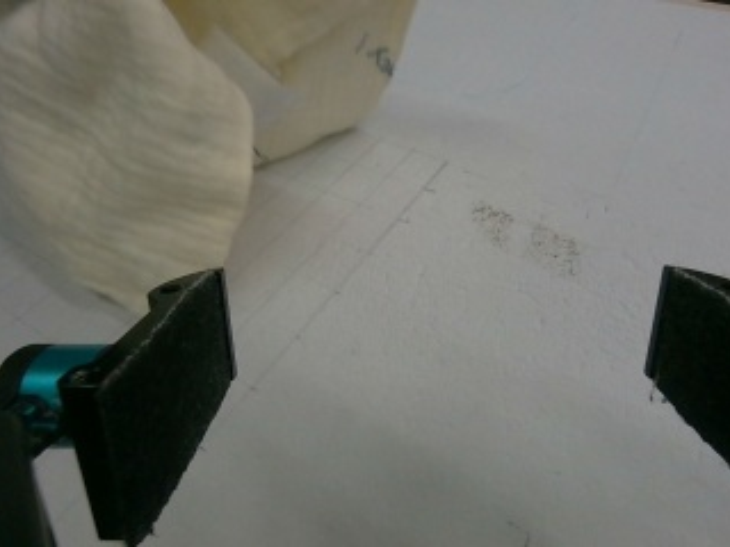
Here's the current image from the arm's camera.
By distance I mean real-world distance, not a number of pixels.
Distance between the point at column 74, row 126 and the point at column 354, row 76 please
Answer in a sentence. The distance of the point at column 74, row 126 from the point at column 354, row 76 is about 117 mm.
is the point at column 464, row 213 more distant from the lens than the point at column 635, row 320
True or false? True
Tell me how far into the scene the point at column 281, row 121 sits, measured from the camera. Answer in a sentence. The estimated depth of the point at column 281, row 121 from the camera is 225 mm.
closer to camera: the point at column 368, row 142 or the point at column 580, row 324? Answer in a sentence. From the camera's viewpoint, the closer of the point at column 368, row 142 and the point at column 580, row 324 is the point at column 580, row 324.
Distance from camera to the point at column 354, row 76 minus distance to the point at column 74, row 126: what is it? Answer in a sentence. How much farther the point at column 354, row 76 is than the point at column 74, row 126 from the camera: 61 mm.
